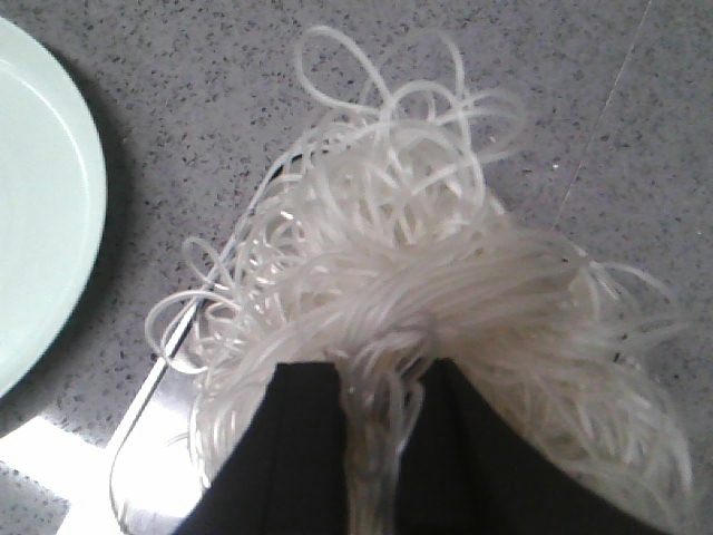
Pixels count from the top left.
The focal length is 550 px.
- Say which is nearer to the lens: the point at 215,445 or the point at 582,59. Answer in a sentence.
- The point at 215,445 is nearer the lens.
- Say which is nearer to the lens: the point at 632,473 or the point at 660,87. Answer in a sentence.
- The point at 632,473 is nearer the lens.
- Say which is nearer to the lens: the point at 99,144 or the point at 375,386. Answer in a sentence.
- The point at 375,386 is nearer the lens.
